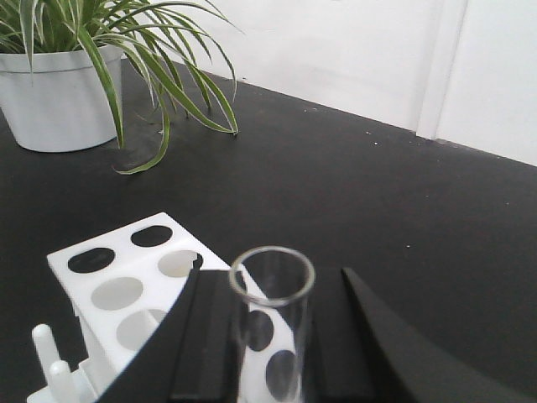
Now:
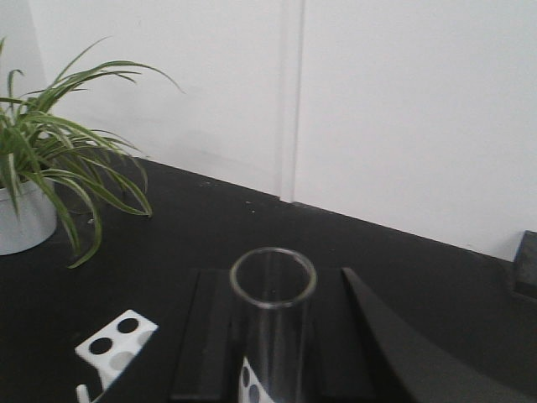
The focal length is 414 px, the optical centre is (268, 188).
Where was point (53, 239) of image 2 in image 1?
[111, 144]
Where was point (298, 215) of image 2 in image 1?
[444, 155]
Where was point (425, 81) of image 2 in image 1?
out of view
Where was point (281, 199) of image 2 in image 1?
[418, 134]
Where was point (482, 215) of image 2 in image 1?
out of view
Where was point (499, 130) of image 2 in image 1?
out of view
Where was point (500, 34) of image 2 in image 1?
out of view
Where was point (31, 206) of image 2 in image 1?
[85, 90]
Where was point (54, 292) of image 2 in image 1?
[93, 199]
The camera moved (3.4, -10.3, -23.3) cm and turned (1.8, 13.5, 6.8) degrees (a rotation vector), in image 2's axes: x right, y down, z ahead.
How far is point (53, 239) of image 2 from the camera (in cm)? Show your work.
In image 1: (111, 144)
Lens distortion: small
Corrected for the turn = (111, 144) rotated by (-1.8, -13.5, -6.8) degrees = (-17, 180)
Disparity in x = -17 - 53 = -70 px
Pixels from centre = -17 - 268 = -285 px
Depth = (focal length * move right - pixels from centre * move ahead) / disparity = (414 * 3.4 - (-285) * (-23.3)) / (-70) = (1407.6 - 6640.5) / (-70) = -5232.9 / (-70) = 74.8 cm
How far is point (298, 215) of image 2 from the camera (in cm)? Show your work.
In image 1: (444, 155)
Lens distortion: small
Corrected for the turn = (444, 155) rotated by (-1.8, -13.5, -6.8) degrees = (333, 156)
Disparity in y = 156 - 215 = -59 px
Pixels from centre = 156 - 188 = -32 px
Depth = (focal length * move down - pixels from centre * move ahead) / disparity = (414 * (-10.3) - (-32) * (-23.3)) / (-59) = (-4264.2 - 745.6) / (-59) = -5009.8 / (-59) = 84.9 cm
